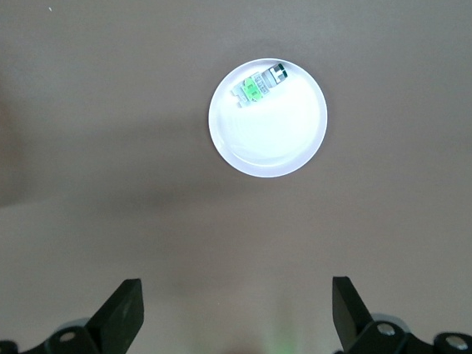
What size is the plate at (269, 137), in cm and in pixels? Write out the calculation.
Real span ≈ 18.4 cm
Edges: (267, 58), (267, 177)
Span in the image = 177 − 58 = 119 px
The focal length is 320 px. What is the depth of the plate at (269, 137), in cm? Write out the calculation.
Distance from the camera = focal length × real span ÷ span in the image = 320 × 18.4 ÷ 119 = 49.5 cm
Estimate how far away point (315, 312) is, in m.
0.627
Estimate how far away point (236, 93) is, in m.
0.487
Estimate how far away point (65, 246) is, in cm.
55.7
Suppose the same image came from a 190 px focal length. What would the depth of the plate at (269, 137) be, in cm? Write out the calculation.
Distance from the camera = focal length × real span ÷ span in the image = 190 × 18.4 ÷ 119 = 29.4 cm
